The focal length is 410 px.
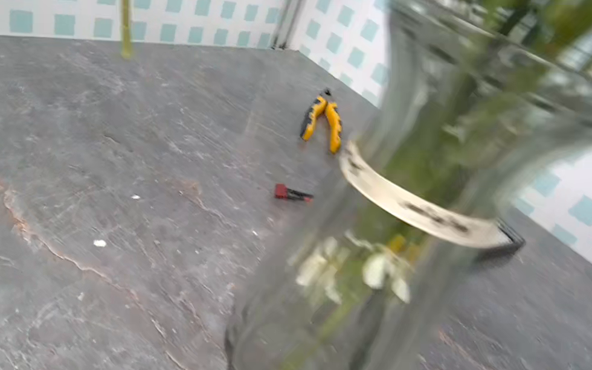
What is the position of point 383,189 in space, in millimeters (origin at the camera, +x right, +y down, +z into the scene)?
(35, 2, 178)

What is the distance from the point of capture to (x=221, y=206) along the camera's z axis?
370 mm

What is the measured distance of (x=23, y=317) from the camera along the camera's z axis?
8.52 inches

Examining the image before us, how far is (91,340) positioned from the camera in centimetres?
22.5

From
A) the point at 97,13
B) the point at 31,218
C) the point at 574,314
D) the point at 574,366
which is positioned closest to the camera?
the point at 31,218

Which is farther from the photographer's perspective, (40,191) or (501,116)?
(40,191)

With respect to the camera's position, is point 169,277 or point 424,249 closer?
point 424,249

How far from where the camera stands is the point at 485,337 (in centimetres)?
38.1

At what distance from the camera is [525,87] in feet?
0.467

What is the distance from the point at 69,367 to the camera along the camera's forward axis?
0.681 ft

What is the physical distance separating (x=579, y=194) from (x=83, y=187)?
2.089ft

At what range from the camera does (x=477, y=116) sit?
0.153 metres

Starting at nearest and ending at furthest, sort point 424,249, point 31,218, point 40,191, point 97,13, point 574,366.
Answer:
point 424,249 < point 31,218 < point 40,191 < point 574,366 < point 97,13

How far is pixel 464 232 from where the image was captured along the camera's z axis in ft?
0.588

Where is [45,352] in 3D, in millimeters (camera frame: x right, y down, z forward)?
(-142, 88, 209)

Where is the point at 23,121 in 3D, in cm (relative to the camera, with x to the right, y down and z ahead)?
(-25.7, -5.6, 34.8)

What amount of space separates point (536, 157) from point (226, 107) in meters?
0.420

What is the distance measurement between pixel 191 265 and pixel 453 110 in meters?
0.216

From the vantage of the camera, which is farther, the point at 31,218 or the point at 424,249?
the point at 31,218

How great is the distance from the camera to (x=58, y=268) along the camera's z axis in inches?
9.85

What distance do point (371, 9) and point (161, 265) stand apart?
645mm

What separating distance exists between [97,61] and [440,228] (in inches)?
18.57

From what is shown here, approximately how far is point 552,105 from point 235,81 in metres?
0.508
